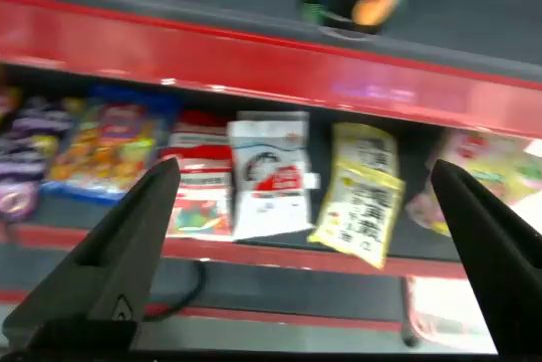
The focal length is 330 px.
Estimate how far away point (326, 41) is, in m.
0.227
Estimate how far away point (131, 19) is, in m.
0.253
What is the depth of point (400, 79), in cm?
23.9
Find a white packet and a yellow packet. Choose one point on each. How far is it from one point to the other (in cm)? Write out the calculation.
White packet: pixel (267, 135), depth ≈ 62.9 cm
Yellow packet: pixel (361, 205), depth ≈ 62.4 cm
Difference across the image ≈ 22.3 cm
Depth difference = 62.9 - 62.4 = 0.5 cm
Distance = √(difference across the image² + depth difference²) = √(22.3² + 0.5²) = 22.3 cm
